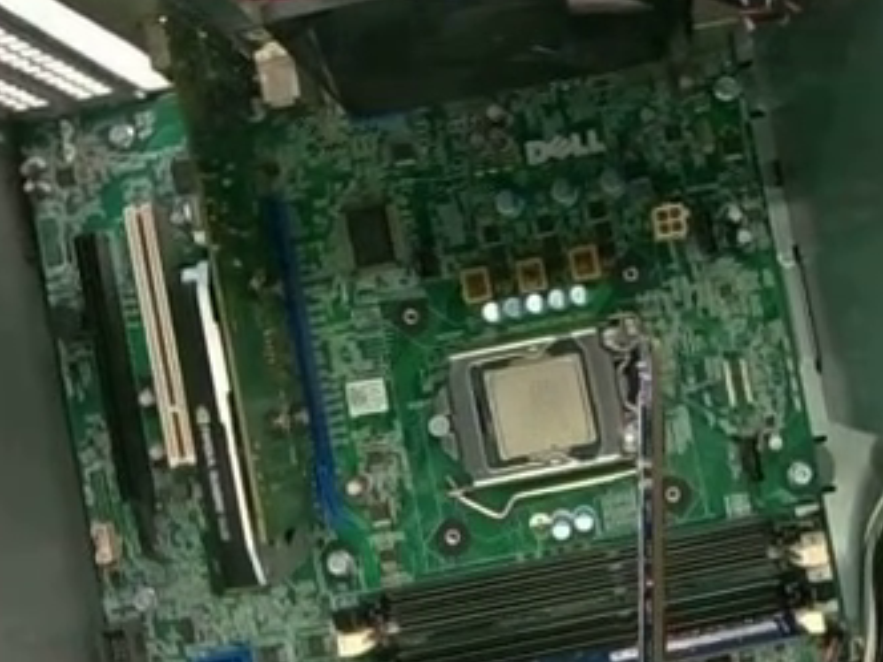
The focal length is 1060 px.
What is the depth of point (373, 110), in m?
0.292
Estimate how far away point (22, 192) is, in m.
0.356
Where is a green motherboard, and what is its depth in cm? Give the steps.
Pixel: (355, 434)
Endpoints: (77, 447), (792, 333)
Apparent size = √((792 - 77)² + (447 - 333)²) = 724 px
Real size ≈ 24.2 cm
Distance from the camera = focal length · real size / apparent size = 1060 · 24.2 / 724 = 35.4 cm
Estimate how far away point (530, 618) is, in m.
0.349
